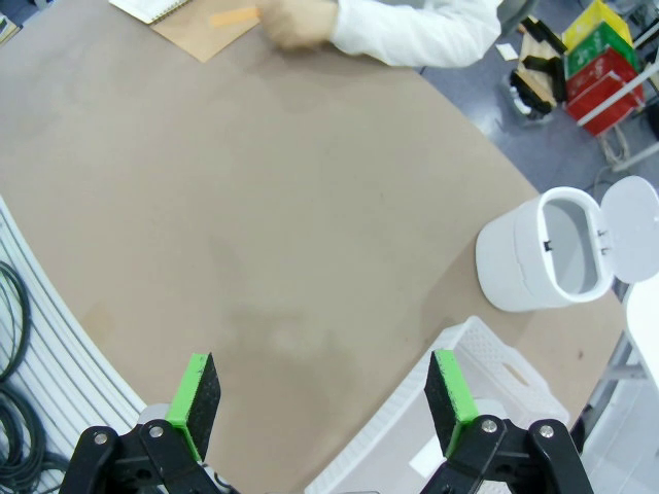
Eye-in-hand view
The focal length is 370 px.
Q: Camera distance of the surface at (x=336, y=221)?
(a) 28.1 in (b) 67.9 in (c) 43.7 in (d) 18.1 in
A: (d)
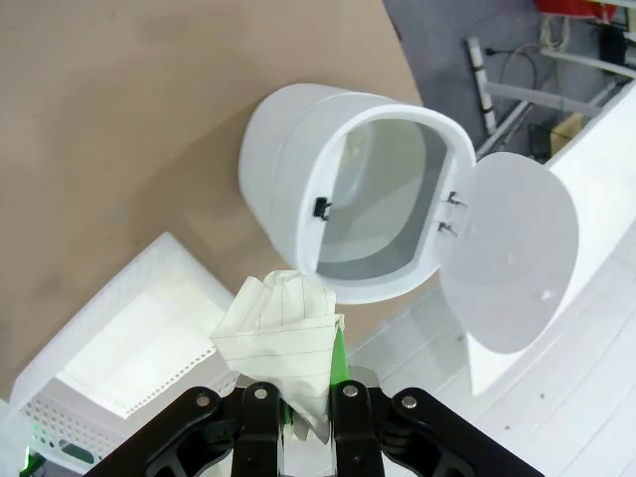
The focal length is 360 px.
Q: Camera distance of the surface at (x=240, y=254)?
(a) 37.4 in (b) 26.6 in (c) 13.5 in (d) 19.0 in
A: (c)
